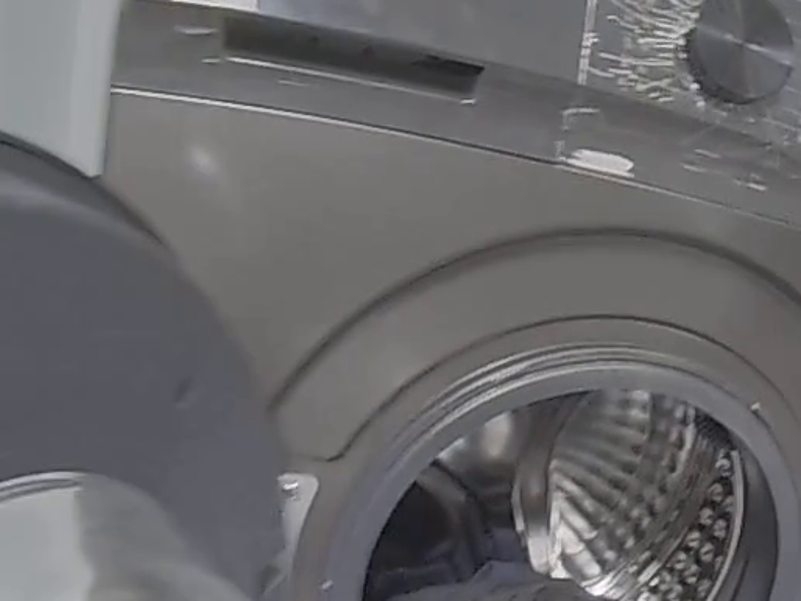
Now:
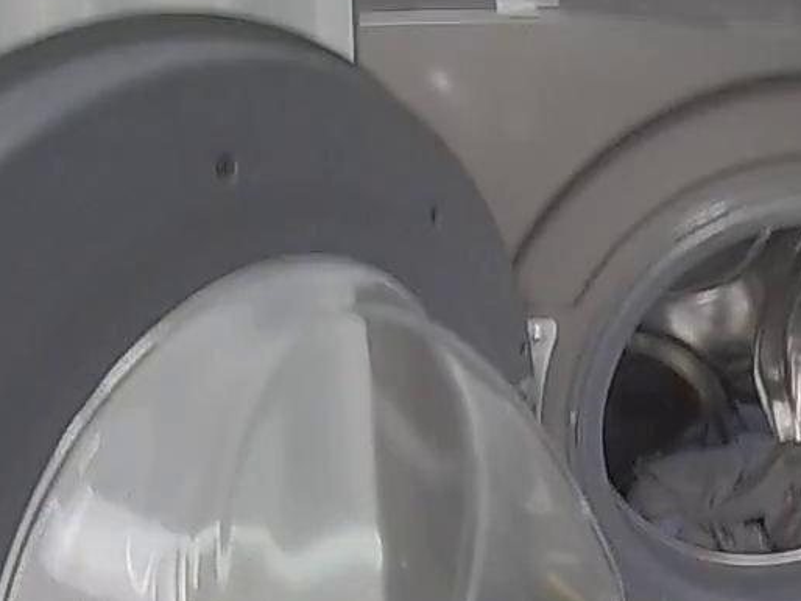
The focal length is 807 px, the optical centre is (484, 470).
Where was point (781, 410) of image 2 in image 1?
[537, 537]
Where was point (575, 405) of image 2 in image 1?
[330, 571]
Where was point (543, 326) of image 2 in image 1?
[299, 480]
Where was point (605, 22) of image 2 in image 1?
[414, 139]
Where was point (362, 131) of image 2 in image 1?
[95, 306]
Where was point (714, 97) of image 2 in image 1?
[526, 242]
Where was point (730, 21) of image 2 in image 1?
[558, 160]
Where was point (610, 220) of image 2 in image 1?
[389, 368]
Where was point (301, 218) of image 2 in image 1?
out of view
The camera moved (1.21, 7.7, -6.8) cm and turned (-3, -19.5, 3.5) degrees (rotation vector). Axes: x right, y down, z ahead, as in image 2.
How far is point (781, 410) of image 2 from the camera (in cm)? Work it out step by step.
Same point in image 1: (537, 537)
Lens distortion: too large to triangulate
Estimated depth: about 81.2 cm
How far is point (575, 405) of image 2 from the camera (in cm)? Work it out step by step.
Same point in image 1: (330, 571)
Lens distortion: small
Without the rotation = (330, 571) rotated by (3, 19.5, -3.5) degrees = (613, 528)
Parallax in y = 528 - 405 = 123 px
Pixels from centre = 528 - 470 = 58 px
Depth = (focal length * move down - pixels from centre * move ahead) / parallax = (807 * 7.7 - 58 * (-6.8)) / 123 = (6213.9 - (-394.4)) / 123 = 6608.3 / 123 = 53.7 cm
